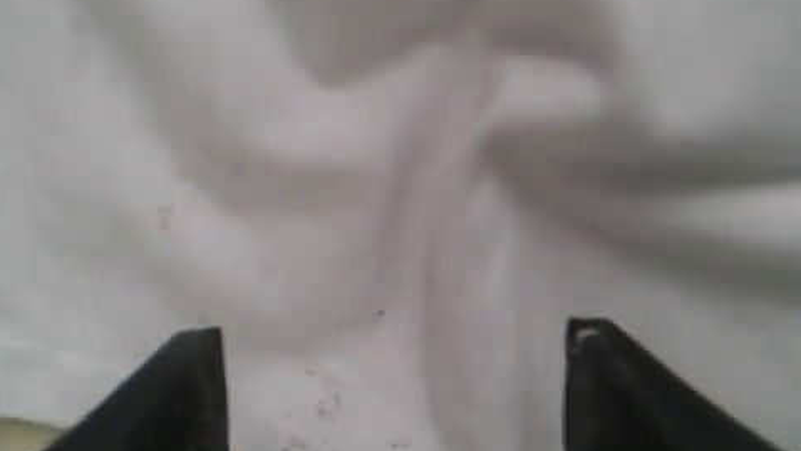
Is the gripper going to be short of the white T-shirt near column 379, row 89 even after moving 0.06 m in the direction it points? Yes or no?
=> no
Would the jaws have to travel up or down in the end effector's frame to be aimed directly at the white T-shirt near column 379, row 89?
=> up
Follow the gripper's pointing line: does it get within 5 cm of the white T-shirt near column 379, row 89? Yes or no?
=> yes
